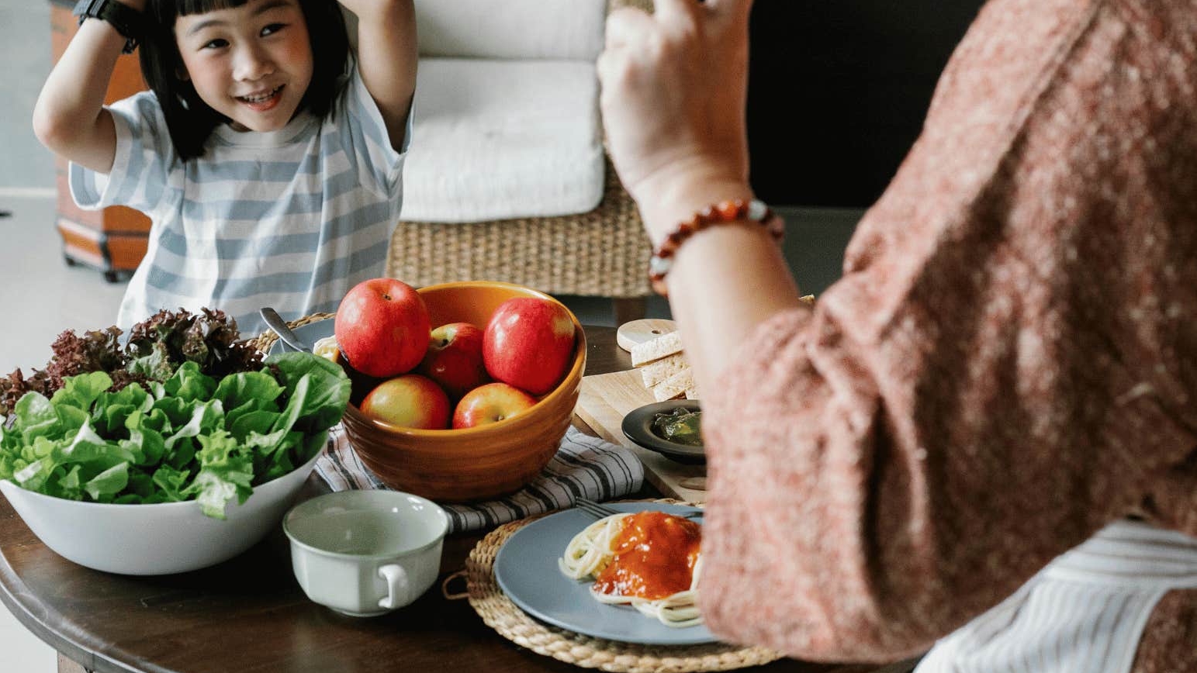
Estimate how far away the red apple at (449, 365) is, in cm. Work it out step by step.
Edge pixels: (456, 322), (456, 399)
True span ≈ 7.1 cm
Apparent span = 399 - 322 = 77 px
Focal length ≈ 1280 px
Depth = focal length · true span / apparent span = 1280 · 7.1 / 77 = 118.0 cm
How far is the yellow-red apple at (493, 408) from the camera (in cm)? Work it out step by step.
Edge pixels: (451, 421), (536, 400)
True span ≈ 7.6 cm
Apparent span = √((536 - 451)² + (421 - 400)²) = 88 px
Depth = focal length · true span / apparent span = 1280 · 7.6 / 88 = 110.5 cm
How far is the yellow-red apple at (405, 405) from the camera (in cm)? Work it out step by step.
Edge pixels: (360, 403), (451, 414)
True span ≈ 7.9 cm
Apparent span = √((451 - 360)² + (414 - 403)²) = 92 px
Depth = focal length · true span / apparent span = 1280 · 7.9 / 92 = 109.9 cm
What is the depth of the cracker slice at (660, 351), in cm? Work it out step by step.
Edge pixels: (630, 356), (681, 340)
True span ≈ 5.7 cm
Apparent span = √((681 - 630)² + (356 - 340)²) = 53 px
Depth = focal length · true span / apparent span = 1280 · 5.7 / 53 = 137.7 cm
